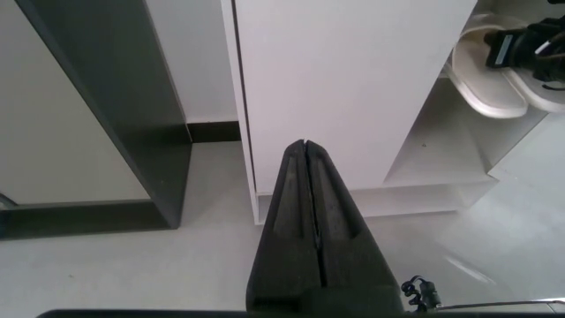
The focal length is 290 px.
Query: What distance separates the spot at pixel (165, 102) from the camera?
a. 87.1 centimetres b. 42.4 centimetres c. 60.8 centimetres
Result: c
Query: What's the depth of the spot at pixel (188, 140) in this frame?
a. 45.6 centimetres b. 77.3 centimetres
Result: b
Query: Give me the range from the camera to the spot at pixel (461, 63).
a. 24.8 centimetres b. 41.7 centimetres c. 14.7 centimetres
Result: b
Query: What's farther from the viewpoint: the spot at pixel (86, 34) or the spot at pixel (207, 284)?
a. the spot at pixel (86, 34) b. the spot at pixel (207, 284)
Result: b
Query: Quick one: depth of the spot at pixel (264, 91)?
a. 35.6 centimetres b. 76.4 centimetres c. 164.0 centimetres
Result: a
